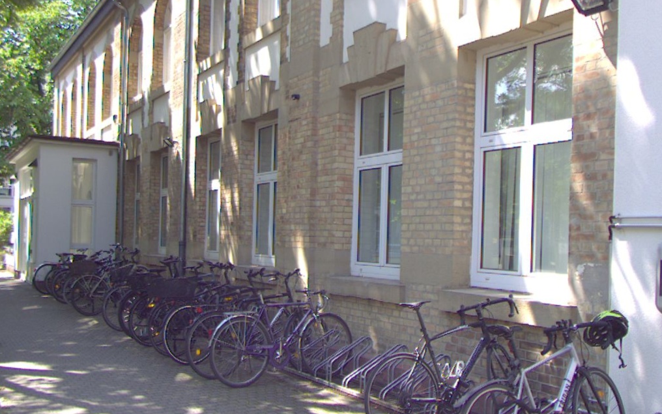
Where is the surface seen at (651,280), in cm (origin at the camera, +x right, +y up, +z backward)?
(215, -48, -441)

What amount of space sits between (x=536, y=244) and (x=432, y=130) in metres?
1.48

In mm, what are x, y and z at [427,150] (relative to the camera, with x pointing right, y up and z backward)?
(973, 544, -6634)

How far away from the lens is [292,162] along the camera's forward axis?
28.8 ft

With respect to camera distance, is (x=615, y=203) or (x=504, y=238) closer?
(x=615, y=203)

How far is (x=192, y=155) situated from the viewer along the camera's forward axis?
40.5ft

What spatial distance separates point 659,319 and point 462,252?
226cm

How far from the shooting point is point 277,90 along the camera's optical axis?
938 cm

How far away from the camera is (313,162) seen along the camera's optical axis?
335 inches

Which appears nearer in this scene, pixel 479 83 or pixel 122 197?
pixel 479 83

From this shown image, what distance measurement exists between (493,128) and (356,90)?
8.00ft

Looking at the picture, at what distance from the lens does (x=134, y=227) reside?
16.5 meters

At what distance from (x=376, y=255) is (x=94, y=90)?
14.5 meters

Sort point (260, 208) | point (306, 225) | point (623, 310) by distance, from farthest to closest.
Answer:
point (260, 208) > point (306, 225) > point (623, 310)

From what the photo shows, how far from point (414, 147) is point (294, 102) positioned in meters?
2.53

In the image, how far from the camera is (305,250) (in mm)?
8428

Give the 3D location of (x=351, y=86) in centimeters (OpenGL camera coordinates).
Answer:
(25, 146, -823)

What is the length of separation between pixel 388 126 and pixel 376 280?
6.95 ft

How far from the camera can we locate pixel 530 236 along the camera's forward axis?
5930mm

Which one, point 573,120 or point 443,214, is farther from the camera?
point 443,214

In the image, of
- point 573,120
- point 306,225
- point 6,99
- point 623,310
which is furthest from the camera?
point 6,99

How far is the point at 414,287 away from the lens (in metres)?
6.74

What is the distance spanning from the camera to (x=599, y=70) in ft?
16.6
